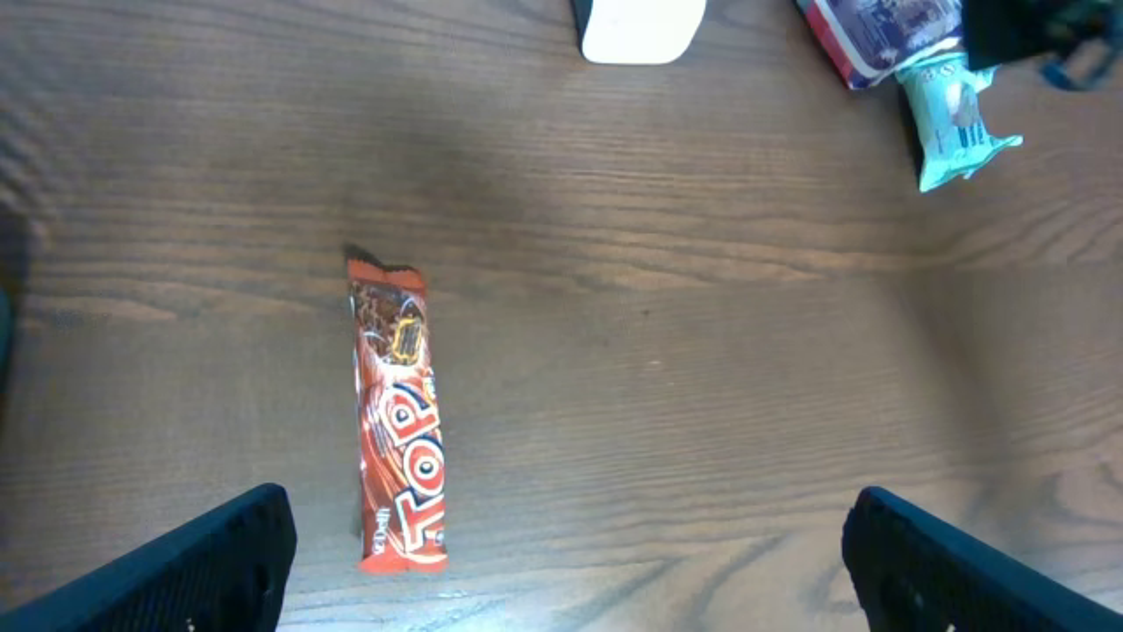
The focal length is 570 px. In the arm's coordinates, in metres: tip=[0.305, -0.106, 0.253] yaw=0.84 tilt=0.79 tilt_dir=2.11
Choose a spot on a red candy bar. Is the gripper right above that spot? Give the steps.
Red candy bar: pixel (399, 420)
Spot straight below the gripper: (439, 496)
Offset right in the image ~ -0.025 m
Offset up in the image ~ 0.041 m
Image right, in the arm's axes = (cos(yaw), sin(yaw)) = (cos(0.84), sin(0.84)) = (0.667, 0.745)
Image up, in the arm's axes = (-sin(yaw), cos(yaw)) = (-0.745, 0.667)
Move = offset right * image right + offset up * image up = -0.025 * (0.667, 0.745) + 0.041 * (-0.745, 0.667) = (-0.047, 0.009) m
Goal = tip + move = (0.305, -0.106) + (-0.047, 0.009) = (0.258, -0.097) m
Length of the move = sqrt((-0.047)**2 + 0.009**2) = 0.048 m
Lined up (within 0.02 m)? 0.048 >= 0.02, so no
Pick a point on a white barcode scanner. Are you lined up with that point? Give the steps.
White barcode scanner: pixel (637, 32)
Spot straight below the gripper: (439, 496)
Offset right in the image ~ 0.119 m
Offset up in the image ~ 0.330 m
Image right, in the arm's axes = (cos(yaw), sin(yaw)) = (cos(0.84), sin(0.84)) = (0.667, 0.745)
Image up, in the arm's axes = (-sin(yaw), cos(yaw)) = (-0.745, 0.667)
Move = offset right * image right + offset up * image up = 0.119 * (0.667, 0.745) + 0.330 * (-0.745, 0.667) = (-0.166, 0.309) m
Goal = tip + move = (0.305, -0.106) + (-0.166, 0.309) = (0.139, 0.203) m
Length of the move = sqrt((-0.166)**2 + 0.309**2) = 0.351 m
Lined up (within 0.02 m)? 0.351 >= 0.02, so no
